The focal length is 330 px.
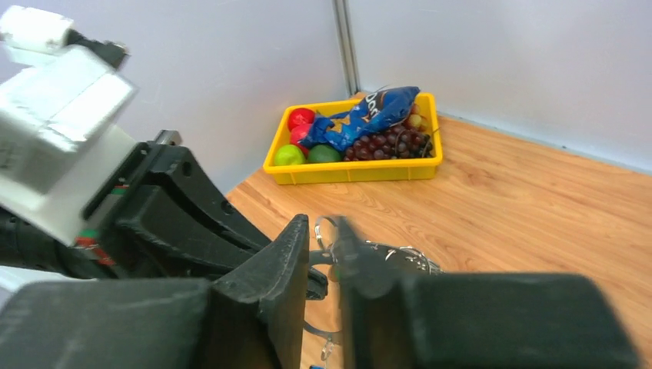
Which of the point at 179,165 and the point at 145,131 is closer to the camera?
the point at 179,165

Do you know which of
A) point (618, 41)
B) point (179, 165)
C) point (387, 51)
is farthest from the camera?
point (387, 51)

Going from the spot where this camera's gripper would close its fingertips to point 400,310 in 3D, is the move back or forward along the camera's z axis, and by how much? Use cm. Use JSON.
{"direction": "back", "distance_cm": 10.5}

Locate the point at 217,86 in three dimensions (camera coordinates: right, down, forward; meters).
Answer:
(-0.229, -0.210, 0.719)

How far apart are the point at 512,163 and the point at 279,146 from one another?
498 millimetres

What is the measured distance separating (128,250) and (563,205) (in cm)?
66.0

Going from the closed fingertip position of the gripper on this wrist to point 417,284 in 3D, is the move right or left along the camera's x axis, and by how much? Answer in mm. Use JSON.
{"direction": "right", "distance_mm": 18}

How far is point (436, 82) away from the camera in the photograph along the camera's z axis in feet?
2.62

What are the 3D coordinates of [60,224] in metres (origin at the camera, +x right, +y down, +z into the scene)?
(-0.107, 0.017, 0.133)

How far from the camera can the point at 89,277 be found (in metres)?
0.17

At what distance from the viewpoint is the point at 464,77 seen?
2.422 feet

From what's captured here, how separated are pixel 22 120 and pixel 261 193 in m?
0.65

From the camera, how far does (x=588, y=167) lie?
614 millimetres

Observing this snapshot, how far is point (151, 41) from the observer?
1.960ft

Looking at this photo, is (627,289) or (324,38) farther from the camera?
(324,38)

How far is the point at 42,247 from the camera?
170 millimetres

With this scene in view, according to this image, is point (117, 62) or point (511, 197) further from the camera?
point (511, 197)

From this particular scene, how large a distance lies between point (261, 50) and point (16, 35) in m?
0.69

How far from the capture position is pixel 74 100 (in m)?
0.11

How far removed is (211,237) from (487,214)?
550 mm

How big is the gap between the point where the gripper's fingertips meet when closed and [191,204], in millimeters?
62

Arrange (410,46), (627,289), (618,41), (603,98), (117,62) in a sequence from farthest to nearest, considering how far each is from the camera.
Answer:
(410,46) > (603,98) > (618,41) > (627,289) > (117,62)

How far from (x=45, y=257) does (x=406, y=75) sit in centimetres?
83.2

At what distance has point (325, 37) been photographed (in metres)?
0.88

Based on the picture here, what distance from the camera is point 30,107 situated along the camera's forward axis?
9.9 cm

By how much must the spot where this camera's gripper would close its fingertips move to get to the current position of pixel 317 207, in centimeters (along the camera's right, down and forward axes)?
(-0.6, 3.3, 53.7)

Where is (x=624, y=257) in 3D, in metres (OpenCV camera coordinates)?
(0.448, 0.112, 0.485)
